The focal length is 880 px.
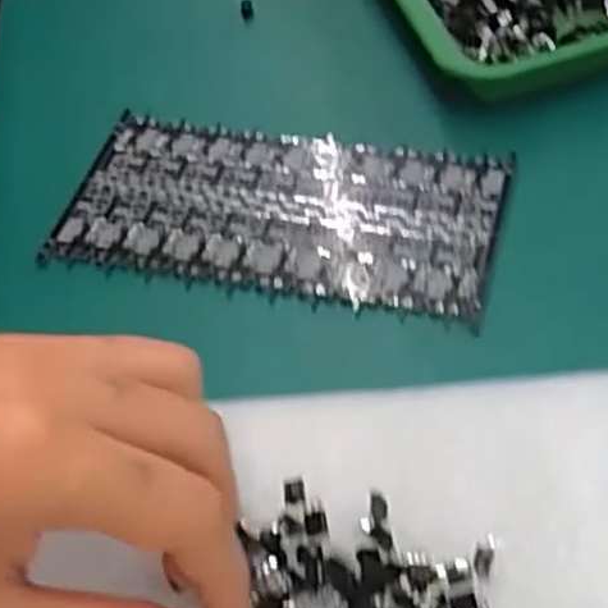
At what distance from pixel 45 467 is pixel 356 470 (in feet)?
0.331

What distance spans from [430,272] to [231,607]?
13.9 centimetres

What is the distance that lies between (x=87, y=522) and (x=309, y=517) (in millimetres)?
78

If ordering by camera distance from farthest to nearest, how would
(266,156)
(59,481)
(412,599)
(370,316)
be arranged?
(266,156) > (370,316) > (412,599) > (59,481)

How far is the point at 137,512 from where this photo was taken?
186mm

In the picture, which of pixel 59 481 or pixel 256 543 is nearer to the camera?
pixel 59 481

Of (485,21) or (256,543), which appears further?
(485,21)

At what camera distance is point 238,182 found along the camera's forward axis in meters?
0.346

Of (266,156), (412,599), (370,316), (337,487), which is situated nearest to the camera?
(412,599)

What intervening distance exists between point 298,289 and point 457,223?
0.062m

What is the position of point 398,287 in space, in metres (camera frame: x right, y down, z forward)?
(0.033, -0.006, 0.304)

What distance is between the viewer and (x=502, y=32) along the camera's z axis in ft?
1.199

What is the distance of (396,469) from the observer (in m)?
0.250

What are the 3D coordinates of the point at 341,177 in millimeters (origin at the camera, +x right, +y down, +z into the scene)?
(15, -48, 339)

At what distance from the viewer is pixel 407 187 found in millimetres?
331

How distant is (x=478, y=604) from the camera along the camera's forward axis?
22.3 centimetres

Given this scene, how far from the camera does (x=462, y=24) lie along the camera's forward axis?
0.367 metres

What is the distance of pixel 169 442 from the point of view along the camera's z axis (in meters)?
0.200

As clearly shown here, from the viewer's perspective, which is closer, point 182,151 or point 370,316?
point 370,316

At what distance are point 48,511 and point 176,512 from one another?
2.6cm

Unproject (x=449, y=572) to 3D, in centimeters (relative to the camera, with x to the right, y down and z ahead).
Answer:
(3.9, 7.1, 22.9)

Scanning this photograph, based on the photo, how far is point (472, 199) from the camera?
0.323 m

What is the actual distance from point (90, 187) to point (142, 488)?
0.633ft
